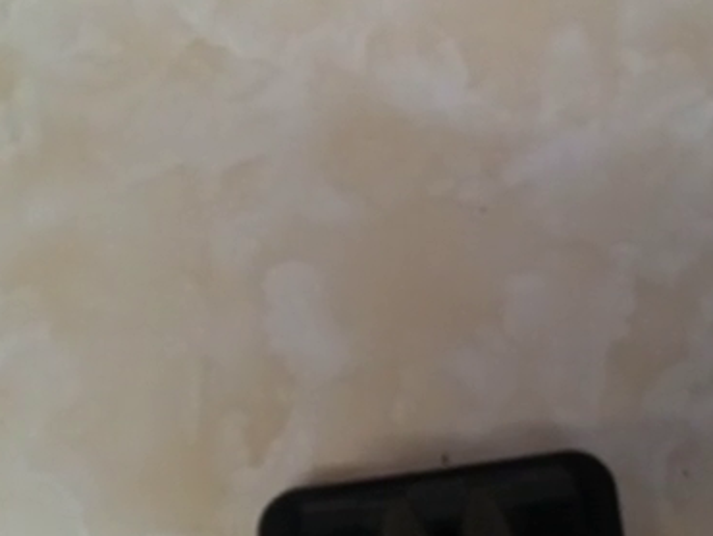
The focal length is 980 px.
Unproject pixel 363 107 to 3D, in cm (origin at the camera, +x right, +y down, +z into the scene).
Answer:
(0.1, -3.4, 20.9)

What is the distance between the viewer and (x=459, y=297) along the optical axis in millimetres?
199

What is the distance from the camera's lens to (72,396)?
7.84 inches

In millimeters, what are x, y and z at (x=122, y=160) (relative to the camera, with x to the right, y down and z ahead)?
(-50, -23, 209)

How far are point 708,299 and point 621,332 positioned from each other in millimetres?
20

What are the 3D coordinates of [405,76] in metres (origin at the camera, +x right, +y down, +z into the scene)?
(0.010, -0.041, 0.210)

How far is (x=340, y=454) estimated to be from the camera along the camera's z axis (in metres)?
0.194

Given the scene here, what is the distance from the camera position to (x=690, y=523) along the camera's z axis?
0.187 metres

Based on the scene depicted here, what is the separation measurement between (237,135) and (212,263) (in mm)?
28

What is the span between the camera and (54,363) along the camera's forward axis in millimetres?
201

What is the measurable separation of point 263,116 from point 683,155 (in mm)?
90

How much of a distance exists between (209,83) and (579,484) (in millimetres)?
114

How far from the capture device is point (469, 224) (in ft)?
0.664

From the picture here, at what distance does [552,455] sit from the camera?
0.609 ft

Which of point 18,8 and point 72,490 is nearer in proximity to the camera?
point 72,490

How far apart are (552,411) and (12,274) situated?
0.382 feet

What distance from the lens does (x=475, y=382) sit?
7.70 inches

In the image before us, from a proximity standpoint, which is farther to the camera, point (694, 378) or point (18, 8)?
point (18, 8)

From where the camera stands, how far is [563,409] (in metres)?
0.193
